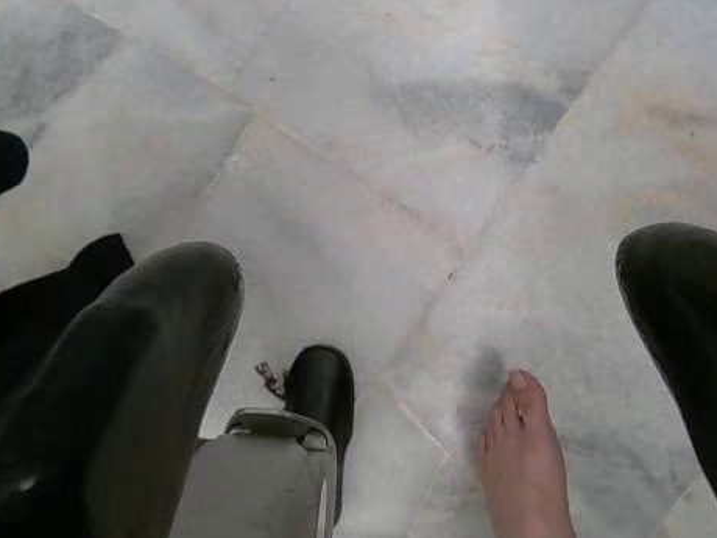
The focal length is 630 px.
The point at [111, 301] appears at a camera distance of 7.3 centimeters.
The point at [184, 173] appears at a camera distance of 66.3 centimeters.
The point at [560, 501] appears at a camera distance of 51.3 centimeters.
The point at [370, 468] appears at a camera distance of 64.5 centimeters.
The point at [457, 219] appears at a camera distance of 63.9 centimeters.
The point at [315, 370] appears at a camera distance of 62.3 centimeters.
